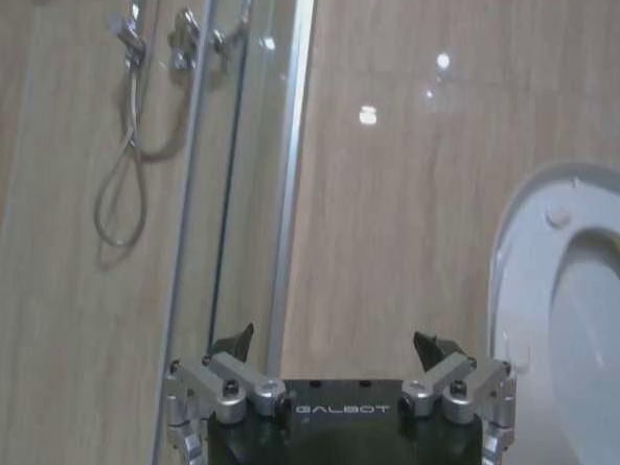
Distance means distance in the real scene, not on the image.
1. What's the as-the-crow-flies distance from pixel (295, 218) to pixel (579, 135)?
In the real scene, pixel (295, 218) and pixel (579, 135) are separated by 74.7 cm, point to point.
2. In this picture, how far from the camera is pixel (579, 135)?
Pixel (579, 135) lies at roughly 83.3 cm from the camera.
3. Camera distance of pixel (295, 218)?
Judging by eye, pixel (295, 218) is 93.3 cm from the camera.
4. What depth does the camera see pixel (411, 317) at?
Pixel (411, 317) lies at roughly 86.8 cm from the camera.
5. ok so pixel (114, 372) and pixel (619, 444), which one is further away from the camera in this shot
As for pixel (114, 372) and pixel (619, 444), the farther away is pixel (114, 372).
6. So how far is pixel (619, 444) from pixel (138, 15)?
Pixel (619, 444) and pixel (138, 15) are 132.8 cm apart.
7. Looking at this photo, what's the depth of pixel (375, 321)?
The distance from the camera to pixel (375, 321) is 88.0 cm.
